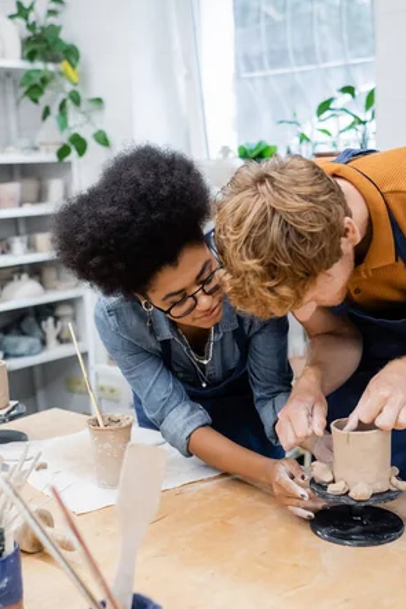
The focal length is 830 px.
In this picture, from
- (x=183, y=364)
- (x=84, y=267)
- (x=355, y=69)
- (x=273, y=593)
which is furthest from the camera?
(x=355, y=69)

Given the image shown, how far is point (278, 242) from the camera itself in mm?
1171

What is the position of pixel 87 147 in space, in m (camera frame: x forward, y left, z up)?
(4.07, 0.56, 0.76)

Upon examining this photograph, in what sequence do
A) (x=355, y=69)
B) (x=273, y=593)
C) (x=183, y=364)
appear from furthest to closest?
(x=355, y=69) > (x=183, y=364) > (x=273, y=593)

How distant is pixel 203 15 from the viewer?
156 inches

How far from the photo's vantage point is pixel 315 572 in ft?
4.03

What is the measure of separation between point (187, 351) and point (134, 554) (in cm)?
88

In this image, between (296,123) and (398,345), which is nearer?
(398,345)

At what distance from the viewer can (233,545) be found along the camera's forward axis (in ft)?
4.40

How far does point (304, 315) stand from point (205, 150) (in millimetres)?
2660

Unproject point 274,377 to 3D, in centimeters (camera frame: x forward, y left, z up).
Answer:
(175, -15, -15)

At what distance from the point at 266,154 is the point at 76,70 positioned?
1057 mm

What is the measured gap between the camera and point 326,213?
3.95ft

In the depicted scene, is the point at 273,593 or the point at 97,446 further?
the point at 97,446

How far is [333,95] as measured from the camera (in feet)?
11.8

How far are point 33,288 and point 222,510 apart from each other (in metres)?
2.70

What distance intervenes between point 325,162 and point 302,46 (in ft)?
7.42

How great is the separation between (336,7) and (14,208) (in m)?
1.71

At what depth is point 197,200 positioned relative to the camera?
1.56 meters

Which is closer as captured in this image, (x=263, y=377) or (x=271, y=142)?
(x=263, y=377)

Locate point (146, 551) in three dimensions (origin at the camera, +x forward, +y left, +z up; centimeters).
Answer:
(134, 9, -40)

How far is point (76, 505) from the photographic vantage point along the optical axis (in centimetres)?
153

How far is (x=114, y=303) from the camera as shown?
1.71m
